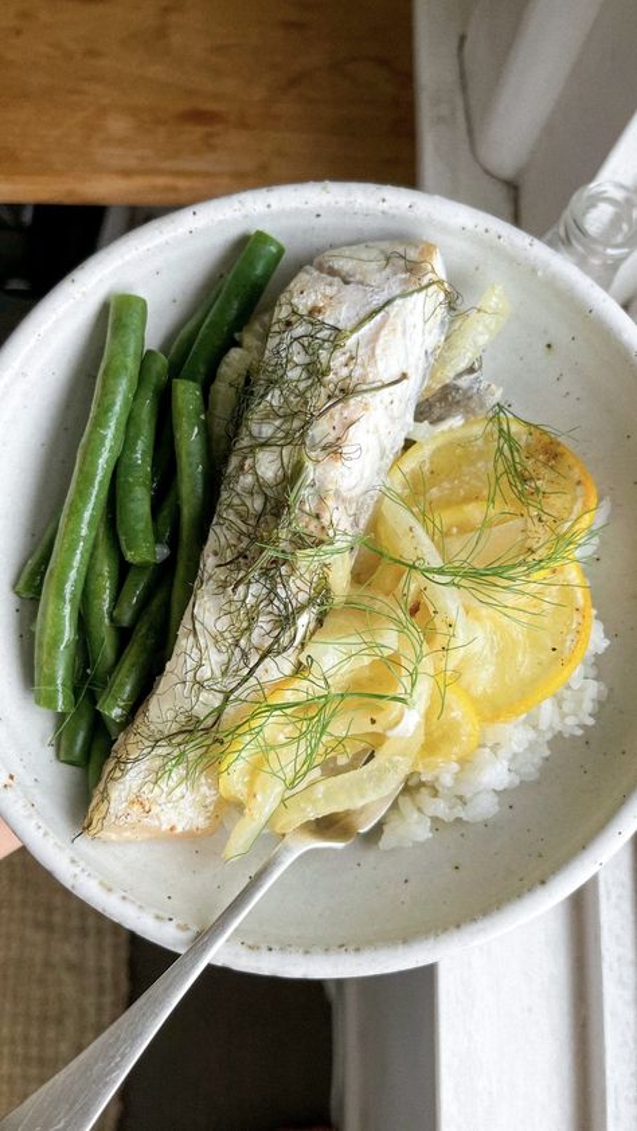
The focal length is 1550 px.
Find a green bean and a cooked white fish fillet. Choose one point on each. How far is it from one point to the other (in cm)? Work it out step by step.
Green bean: at (88, 504), depth ≈ 42.9 cm
Cooked white fish fillet: at (276, 512), depth ≈ 42.1 cm
Offset in the image plane ≈ 5.2 cm
Depth offset = 42.9 - 42.1 = 0.8 cm
Distance = sqrt(offset in the image plane^2 + depth offset^2) = sqrt(5.2^2 + 0.8^2) = 5.3 cm
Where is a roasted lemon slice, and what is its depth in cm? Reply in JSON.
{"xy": [495, 482], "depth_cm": 43.5}
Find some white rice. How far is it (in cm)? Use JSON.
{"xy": [496, 758], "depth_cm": 43.9}
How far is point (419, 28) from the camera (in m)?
0.505
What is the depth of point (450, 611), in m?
0.420
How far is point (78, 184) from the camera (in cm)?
50.1
